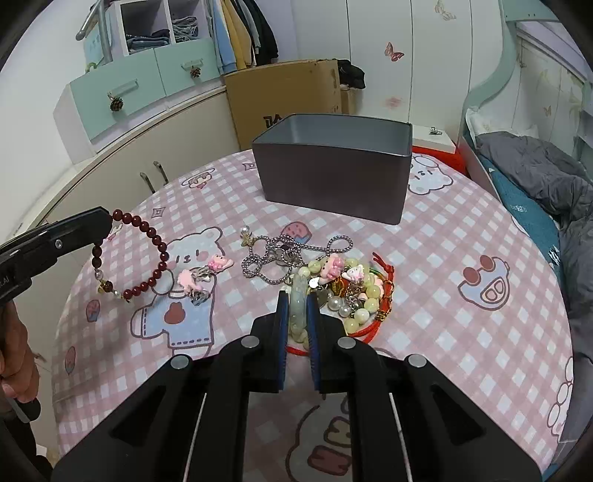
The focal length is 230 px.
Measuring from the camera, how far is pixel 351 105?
1.14 m

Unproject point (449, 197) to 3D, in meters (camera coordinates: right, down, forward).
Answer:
(0.170, -0.049, 0.209)

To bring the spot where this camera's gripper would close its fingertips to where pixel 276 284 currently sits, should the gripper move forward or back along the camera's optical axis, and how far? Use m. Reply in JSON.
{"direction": "forward", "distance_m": 0.040}

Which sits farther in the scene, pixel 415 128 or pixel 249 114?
pixel 415 128

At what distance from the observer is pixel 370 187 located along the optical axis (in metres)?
0.18

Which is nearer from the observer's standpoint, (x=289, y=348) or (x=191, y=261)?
(x=289, y=348)

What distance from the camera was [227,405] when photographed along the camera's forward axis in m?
0.05

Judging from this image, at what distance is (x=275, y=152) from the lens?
0.635 ft

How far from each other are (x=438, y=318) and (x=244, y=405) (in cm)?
13.5

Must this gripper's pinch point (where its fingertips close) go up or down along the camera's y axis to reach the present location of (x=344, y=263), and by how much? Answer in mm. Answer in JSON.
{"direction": "up", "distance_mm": 22}

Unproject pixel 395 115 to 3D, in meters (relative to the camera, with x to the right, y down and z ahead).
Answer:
(0.668, -0.840, 1.259)

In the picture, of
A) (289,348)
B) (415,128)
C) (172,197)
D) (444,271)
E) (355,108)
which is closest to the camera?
(289,348)

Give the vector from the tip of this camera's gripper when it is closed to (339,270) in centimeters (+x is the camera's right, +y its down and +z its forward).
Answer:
(2.8, -1.8, 1.9)

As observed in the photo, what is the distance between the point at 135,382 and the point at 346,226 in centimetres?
22.2

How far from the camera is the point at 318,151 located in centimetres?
17.5

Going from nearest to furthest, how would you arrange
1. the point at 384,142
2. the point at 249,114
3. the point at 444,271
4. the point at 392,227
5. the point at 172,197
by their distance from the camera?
the point at 444,271
the point at 392,227
the point at 384,142
the point at 172,197
the point at 249,114

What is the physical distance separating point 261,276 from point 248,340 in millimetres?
98

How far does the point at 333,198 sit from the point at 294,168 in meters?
0.04

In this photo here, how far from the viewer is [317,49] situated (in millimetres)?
1082

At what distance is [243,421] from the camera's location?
49 mm

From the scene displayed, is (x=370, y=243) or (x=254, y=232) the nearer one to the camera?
(x=370, y=243)

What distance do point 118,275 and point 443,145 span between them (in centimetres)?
142.9

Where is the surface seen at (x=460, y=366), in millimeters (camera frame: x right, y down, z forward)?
(105, 80, 102)

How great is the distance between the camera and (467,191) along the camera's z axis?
0.689 feet

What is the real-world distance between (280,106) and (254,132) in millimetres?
190

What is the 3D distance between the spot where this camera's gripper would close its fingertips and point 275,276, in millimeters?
48

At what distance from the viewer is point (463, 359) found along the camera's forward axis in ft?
0.34
